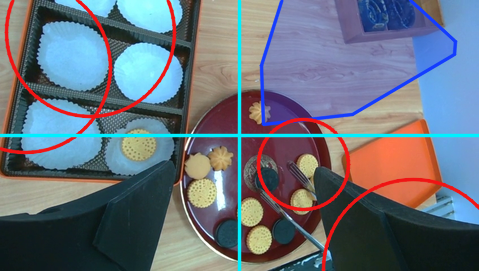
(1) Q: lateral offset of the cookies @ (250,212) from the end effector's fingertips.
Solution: right 0.4 inches
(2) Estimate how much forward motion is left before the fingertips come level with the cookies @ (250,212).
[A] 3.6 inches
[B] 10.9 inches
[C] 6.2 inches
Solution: A
